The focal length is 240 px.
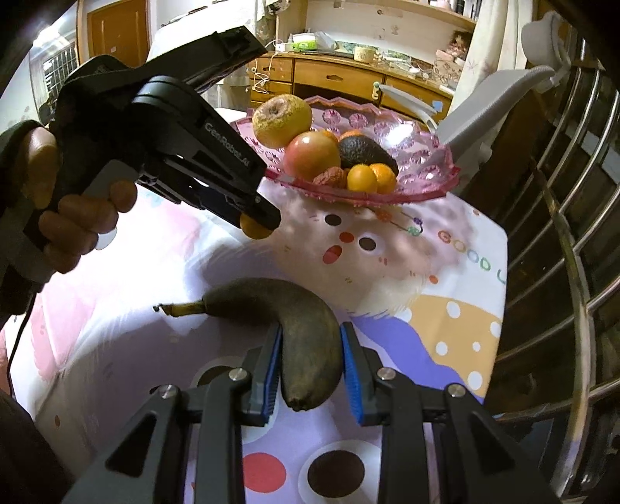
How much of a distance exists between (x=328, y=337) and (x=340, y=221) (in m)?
0.166

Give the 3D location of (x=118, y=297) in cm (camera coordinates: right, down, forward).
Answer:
(-19.1, 3.0, 17.7)

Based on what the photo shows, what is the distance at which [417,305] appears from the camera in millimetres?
199

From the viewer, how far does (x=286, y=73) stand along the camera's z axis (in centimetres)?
95.8

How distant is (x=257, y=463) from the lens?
0.120 m

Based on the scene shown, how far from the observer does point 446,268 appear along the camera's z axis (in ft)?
0.740

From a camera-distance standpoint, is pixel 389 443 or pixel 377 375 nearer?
pixel 389 443

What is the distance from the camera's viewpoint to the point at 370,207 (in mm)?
266

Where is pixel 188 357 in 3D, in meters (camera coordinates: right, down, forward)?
(-0.096, 0.071, 0.158)

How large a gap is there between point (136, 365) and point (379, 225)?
0.903ft

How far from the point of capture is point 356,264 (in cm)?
21.9

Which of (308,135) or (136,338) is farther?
(308,135)

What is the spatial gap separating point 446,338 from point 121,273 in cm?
32.7

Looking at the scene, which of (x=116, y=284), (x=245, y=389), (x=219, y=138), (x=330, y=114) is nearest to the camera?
(x=245, y=389)

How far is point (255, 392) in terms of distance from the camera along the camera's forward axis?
0.234 ft

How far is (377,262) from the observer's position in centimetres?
22.3

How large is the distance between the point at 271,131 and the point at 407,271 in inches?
8.15

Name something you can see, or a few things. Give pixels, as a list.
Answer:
- metal railing [572, 256]
